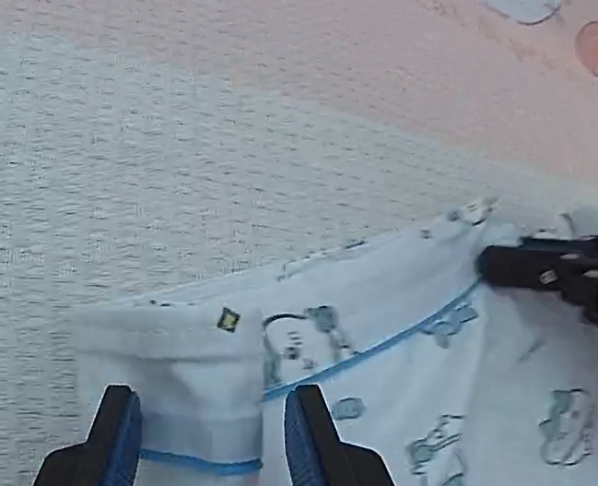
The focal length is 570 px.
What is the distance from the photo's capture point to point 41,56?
0.195 metres

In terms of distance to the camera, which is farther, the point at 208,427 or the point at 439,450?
the point at 439,450

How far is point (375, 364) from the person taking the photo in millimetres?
191

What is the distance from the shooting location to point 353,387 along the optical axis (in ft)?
0.599

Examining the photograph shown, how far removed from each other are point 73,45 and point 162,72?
0.039 m

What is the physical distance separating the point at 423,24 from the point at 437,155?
0.129 metres

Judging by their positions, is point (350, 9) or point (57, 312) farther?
point (350, 9)

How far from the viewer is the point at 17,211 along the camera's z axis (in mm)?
162

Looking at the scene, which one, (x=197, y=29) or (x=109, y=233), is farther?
(x=197, y=29)

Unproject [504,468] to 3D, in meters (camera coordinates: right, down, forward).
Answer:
(0.083, 0.087, 0.203)

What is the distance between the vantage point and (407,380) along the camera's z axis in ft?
0.643

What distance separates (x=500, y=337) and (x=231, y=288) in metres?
0.123

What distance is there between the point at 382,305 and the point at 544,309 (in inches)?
4.05

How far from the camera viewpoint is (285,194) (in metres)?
0.222

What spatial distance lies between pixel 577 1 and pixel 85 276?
0.536 m

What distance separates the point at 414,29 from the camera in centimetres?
35.6

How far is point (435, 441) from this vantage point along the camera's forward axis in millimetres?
189

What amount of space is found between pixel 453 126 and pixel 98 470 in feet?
0.920

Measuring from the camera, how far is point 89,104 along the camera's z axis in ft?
0.641

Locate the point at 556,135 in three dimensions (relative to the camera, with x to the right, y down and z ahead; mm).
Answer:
(193, -79, 391)

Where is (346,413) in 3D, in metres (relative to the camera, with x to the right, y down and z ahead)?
(0.016, 0.054, 0.177)

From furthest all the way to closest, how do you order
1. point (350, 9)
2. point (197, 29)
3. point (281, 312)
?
point (350, 9), point (197, 29), point (281, 312)

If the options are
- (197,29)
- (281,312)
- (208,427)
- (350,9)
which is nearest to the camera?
(208,427)
